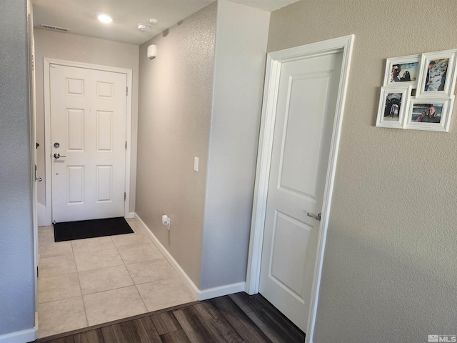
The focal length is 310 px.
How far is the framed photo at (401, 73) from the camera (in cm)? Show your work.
Opposite edges: (384, 70), (418, 70)
True span ≈ 16.4 cm
Apparent span = 418 - 384 = 34 px
Depth = focal length * true span / apparent span = 310 * 16.4 / 34 = 149.5 cm
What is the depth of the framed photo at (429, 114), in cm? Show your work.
Opposite edges: (407, 114), (451, 114)
True span ≈ 19.8 cm
Apparent span = 451 - 407 = 44 px
Depth = focal length * true span / apparent span = 310 * 19.8 / 44 = 139.5 cm
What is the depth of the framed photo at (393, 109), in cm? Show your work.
Opposite edges: (396, 86), (390, 128)
True span ≈ 20.7 cm
Apparent span = sqrt((396 - 390)^2 + (128 - 86)^2) = 42 px
Depth = focal length * true span / apparent span = 310 * 20.7 / 42 = 152.8 cm
